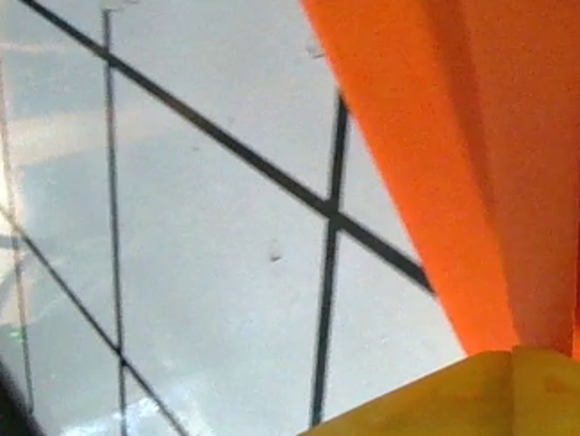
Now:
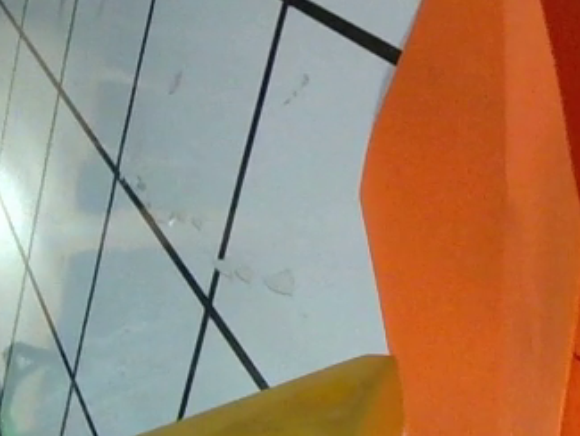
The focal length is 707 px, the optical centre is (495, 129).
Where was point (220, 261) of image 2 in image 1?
out of view
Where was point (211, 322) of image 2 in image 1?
[115, 72]
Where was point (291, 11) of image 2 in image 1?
out of view
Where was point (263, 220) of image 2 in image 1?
out of view
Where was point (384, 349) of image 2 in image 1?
out of view
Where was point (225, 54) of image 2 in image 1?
out of view
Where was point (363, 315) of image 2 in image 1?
out of view
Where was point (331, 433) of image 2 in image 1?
on the gripper
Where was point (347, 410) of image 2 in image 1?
on the gripper
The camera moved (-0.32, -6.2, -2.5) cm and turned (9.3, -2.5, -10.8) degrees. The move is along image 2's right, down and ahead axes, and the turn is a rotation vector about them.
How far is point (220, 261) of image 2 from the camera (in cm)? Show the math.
In image 1: out of view, so can't triangulate
Estimated depth ~ 21.6 cm
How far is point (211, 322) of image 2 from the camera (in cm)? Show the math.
In image 1: (115, 72)
Lens distortion: small
Without the rotation = (115, 72) rotated by (-9.3, 2.5, 10.8) degrees = (163, 121)
Parallax in y = 121 - 322 = -201 px
Pixels from centre = 121 - 129 = -8 px
Depth = (focal length * move down - pixels from centre * move ahead) / parallax = (707 * (-6.2) - (-8) * (-2.5)) / (-201) = (-4383.4 - 20) / (-201) = -4403.4 / (-201) = 21.9 cm
